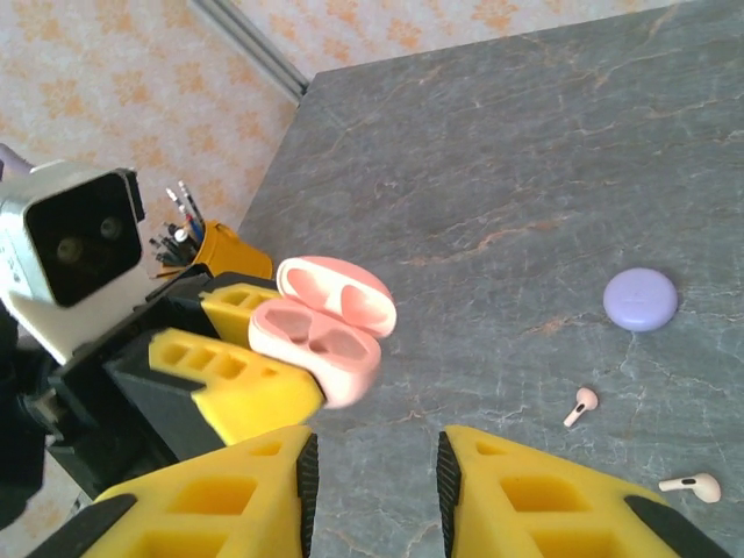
Say left or right: where is the pink charging case at (x=320, y=331) relative to the gripper in the picture?
=> Left
Taking the closed lilac case at (x=639, y=298) as the fixed target, in which direction, right or left, must the pink charging case at (x=320, y=331) travel within the frame?
=> Right
Moving the closed lilac case at (x=639, y=298) so it sits at the pink charging case at (x=320, y=331): farther from the camera, or closer to the camera?
=> Closer
